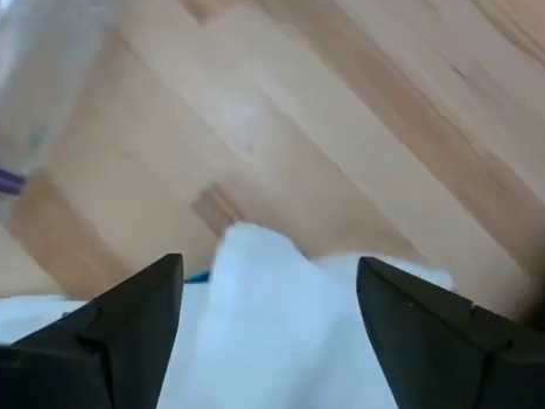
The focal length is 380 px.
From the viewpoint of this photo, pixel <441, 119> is 27.1cm away.
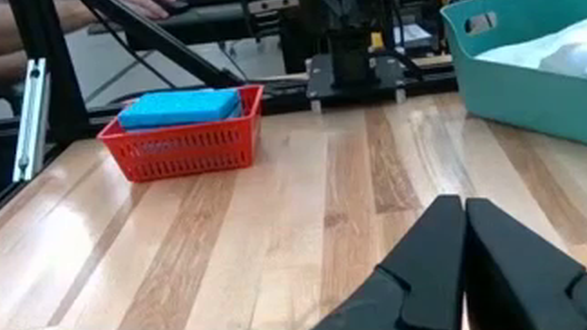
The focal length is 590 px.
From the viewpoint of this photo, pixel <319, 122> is 71.6cm away.
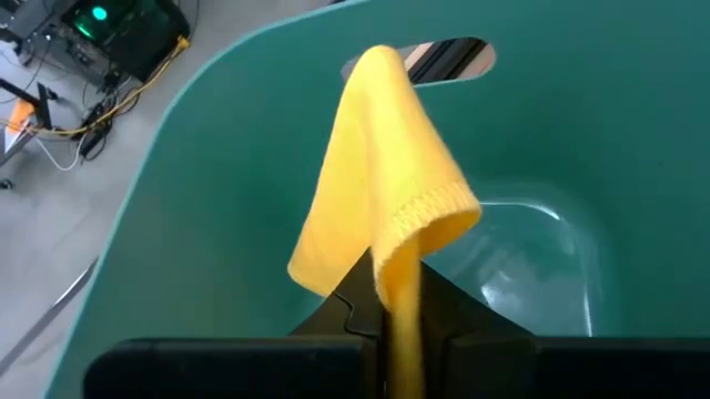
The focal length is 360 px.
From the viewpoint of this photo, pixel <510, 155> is 16.6cm away.
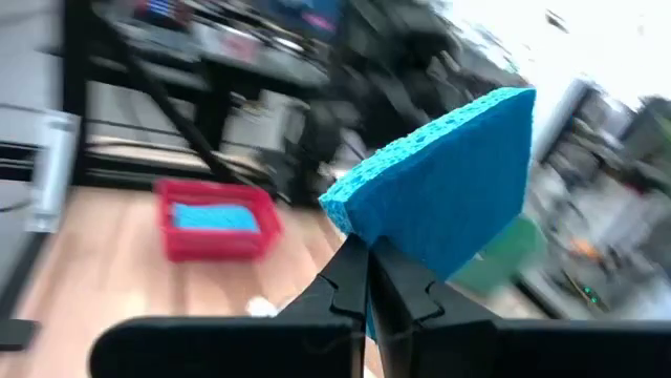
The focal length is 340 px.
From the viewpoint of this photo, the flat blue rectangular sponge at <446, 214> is 12.6cm away.
